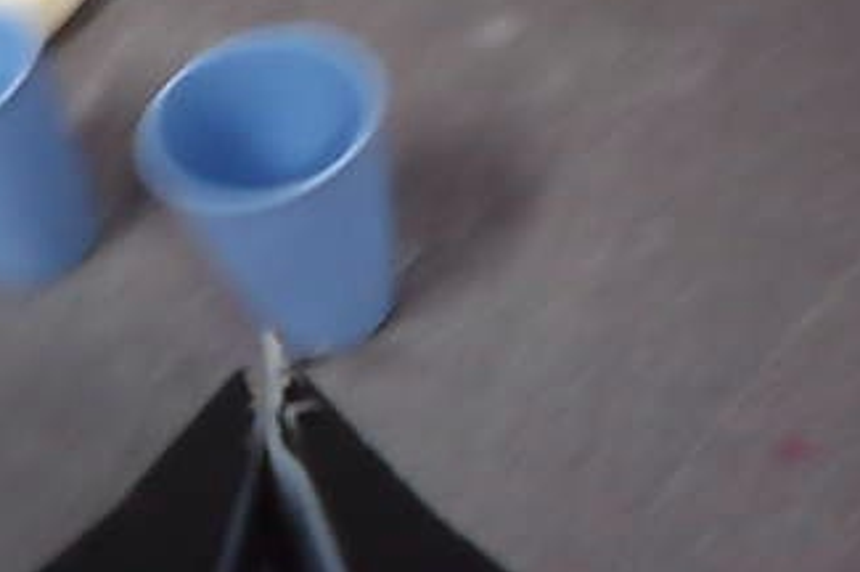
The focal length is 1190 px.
[INFO] the cup near (260, 141) ahead of fingertips along the approach axis: 31.4 centimetres
[INFO] the cup near (260, 141) sideways correction: 0.4 centimetres left
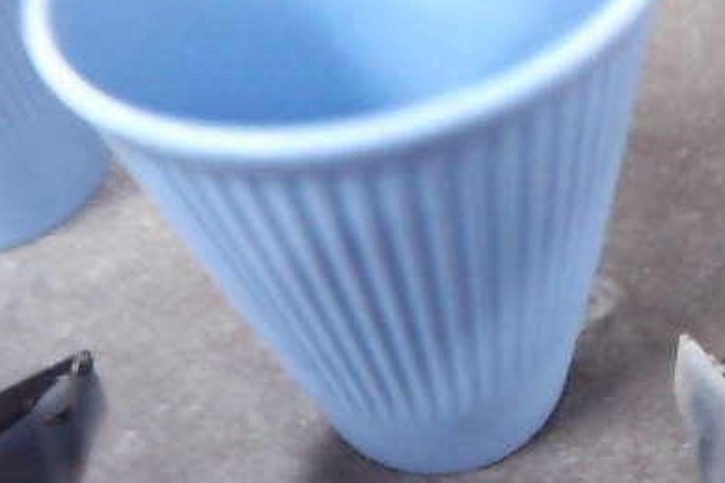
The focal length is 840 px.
[INFO] the cup near (343, 17) ahead of fingertips along the approach axis: 4.5 centimetres
[INFO] the cup near (343, 17) sideways correction: 1.0 centimetres left
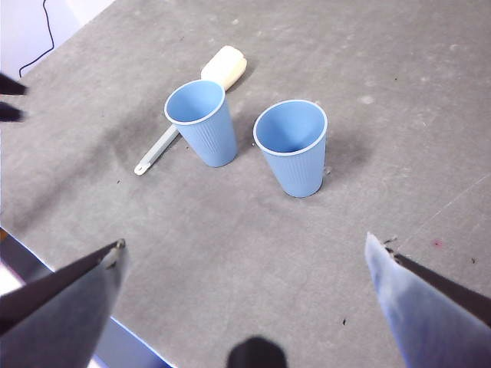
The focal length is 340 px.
[INFO] the cup near (290, 130) ahead of fingertips along the approach axis: 31.3 centimetres
[INFO] the cup near (290, 130) sideways correction: 5.0 centimetres right
